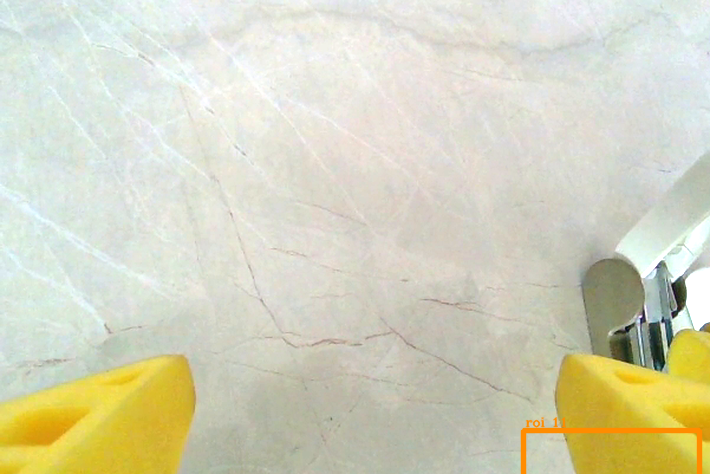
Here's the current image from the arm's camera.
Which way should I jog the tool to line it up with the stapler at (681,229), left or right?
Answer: right
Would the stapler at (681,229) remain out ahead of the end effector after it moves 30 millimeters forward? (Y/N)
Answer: Y
